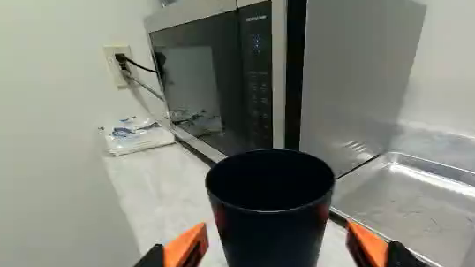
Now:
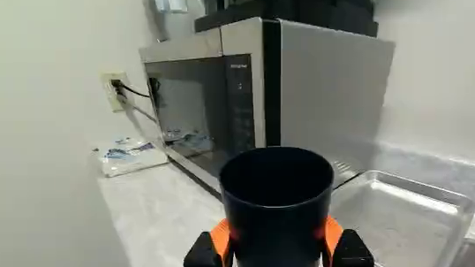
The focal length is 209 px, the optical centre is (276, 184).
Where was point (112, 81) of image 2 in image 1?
[116, 55]
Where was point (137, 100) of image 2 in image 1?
[142, 75]
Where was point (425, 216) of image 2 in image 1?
[453, 200]
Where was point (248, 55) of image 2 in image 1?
[268, 2]
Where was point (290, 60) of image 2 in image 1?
[317, 11]
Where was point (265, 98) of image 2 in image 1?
[286, 56]
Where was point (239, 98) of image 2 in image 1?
[256, 59]
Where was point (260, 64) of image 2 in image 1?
[282, 13]
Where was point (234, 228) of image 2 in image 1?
moved
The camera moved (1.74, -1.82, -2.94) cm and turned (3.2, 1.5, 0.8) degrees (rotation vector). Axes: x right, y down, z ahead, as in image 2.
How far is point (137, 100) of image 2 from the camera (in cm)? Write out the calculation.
Same point in image 1: (142, 75)
Lens distortion: small
With the camera's turn undone = (142, 75) rotated by (-3.2, -1.5, -0.8) degrees = (136, 90)
Shift in y = 90 - 100 = -10 px
Pixels from centre = 90 - 184 = -94 px
Depth = (focal length * move down - pixels from centre * move ahead) / shift = (209 * (-1.82) - (-94) * (-2.94)) / (-10) = (-380.38 - 276.36) / (-10) = -656.74 / (-10) = 65.7 cm
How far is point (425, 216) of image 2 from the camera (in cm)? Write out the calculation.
Same point in image 1: (453, 200)
Lens distortion: small
With the camera's turn undone = (453, 200) rotated by (-3.2, -1.5, -0.8) degrees = (445, 209)
Shift in x = 445 - 425 = 20 px
Pixels from centre = 445 - 276 = 169 px
Depth = (focal length * move right - pixels from centre * move ahead) / shift = (209 * 1.74 - 169 * (-2.94)) / 20 = (363.66 - (-496.86)) / 20 = 860.52 / 20 = 43.0 cm
